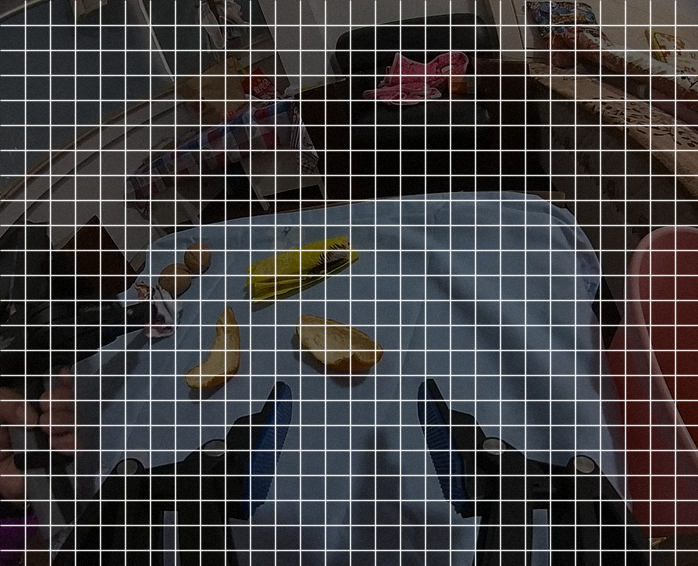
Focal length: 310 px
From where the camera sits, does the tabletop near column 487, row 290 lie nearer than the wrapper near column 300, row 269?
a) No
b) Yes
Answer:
b) Yes
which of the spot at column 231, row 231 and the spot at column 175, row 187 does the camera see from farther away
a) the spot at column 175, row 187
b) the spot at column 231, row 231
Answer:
a) the spot at column 175, row 187
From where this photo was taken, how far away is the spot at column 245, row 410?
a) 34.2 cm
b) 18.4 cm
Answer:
b) 18.4 cm
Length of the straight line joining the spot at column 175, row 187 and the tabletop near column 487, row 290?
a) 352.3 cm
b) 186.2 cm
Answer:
b) 186.2 cm
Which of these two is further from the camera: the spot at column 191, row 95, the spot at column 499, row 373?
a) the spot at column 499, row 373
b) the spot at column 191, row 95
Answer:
b) the spot at column 191, row 95
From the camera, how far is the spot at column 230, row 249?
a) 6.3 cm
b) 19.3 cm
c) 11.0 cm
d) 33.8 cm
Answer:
d) 33.8 cm
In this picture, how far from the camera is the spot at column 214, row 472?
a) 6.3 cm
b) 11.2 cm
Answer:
a) 6.3 cm
